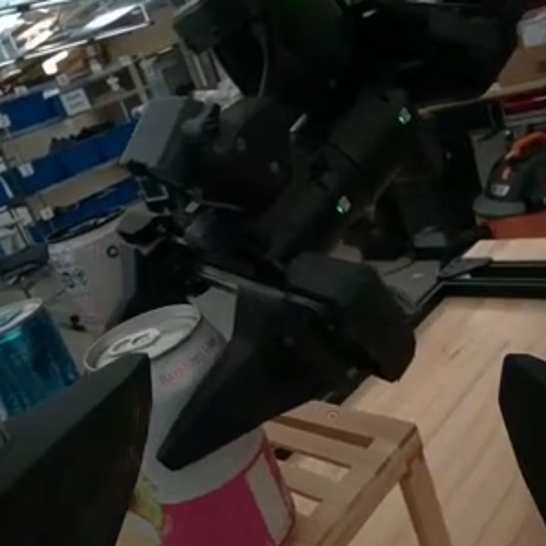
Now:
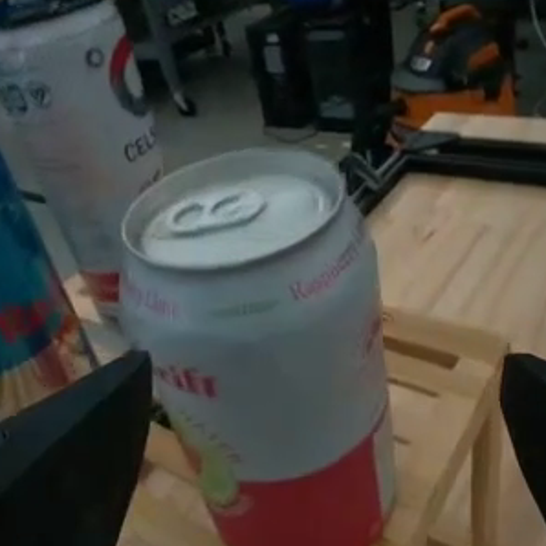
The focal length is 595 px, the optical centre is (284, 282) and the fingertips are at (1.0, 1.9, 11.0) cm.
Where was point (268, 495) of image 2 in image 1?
[179, 515]
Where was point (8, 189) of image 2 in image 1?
[54, 336]
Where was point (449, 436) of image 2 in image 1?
[349, 494]
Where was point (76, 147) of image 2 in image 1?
[101, 308]
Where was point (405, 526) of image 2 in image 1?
out of view
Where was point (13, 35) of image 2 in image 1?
[66, 243]
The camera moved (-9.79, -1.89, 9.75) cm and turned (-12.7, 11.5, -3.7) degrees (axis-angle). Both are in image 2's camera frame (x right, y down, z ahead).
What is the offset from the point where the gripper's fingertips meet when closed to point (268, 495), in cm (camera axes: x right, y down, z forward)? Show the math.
Same point in image 1: (179, 515)
Lens distortion: small
Without the rotation = (179, 515) rotated by (12.7, -11.5, 3.7) degrees = (49, 371)
Disparity in x = 49 - 268 = -219 px
Pixels from centre = 49 - 284 = -235 px
Depth = (focal length × move right - pixels from centre × move ahead) / disparity = (595 × (-9.79) - (-235) × 9.75) / (-219) = (-5825.05 - (-2291.25)) / (-219) = -3533.8 / (-219) = 16.1 cm
Right of the camera = (x - centre x) × depth / focal length = (268 - 284) × 16.1 / 595 = -0.4 cm
Down from the camera = (y - centre y) × depth / focal length = (495 - 282) × 16.1 / 595 = 5.8 cm
Offset = (right, down, depth) - fingertips = (-0.4, 5.8, 16.1) - (1.0, 1.9, 11.0) = (-1.4, 3.9, 5.1) cm
Would the fingertips close on that exact spot? no
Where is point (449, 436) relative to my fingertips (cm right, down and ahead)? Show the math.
Same point in image 1: (349, 494)
Lens distortion: small
Without the rotation = (349, 494) rotated by (12.7, -11.5, 3.7) degrees = (220, 354)
Disparity in x = 220 - 449 = -229 px
Pixels from centre = 220 - 284 = -64 px
Depth = (focal length × move right - pixels from centre × move ahead) / disparity = (595 × (-9.79) - (-64) × 9.75) / (-229) = (-5825.05 - (-624)) / (-229) = -5201.05 / (-229) = 22.7 cm
Right of the camera = (x - centre x) × depth / focal length = (449 - 284) × 22.7 / 595 = 6.3 cm
Down from the camera = (y - centre y) × depth / focal length = (436 - 282) × 22.7 / 595 = 5.9 cm
Offset = (right, down, depth) - fingertips = (6.3, 5.9, 22.7) - (1.0, 1.9, 11.0) = (5.3, 4.0, 11.7) cm
Would the fingertips close on that exact spot? no
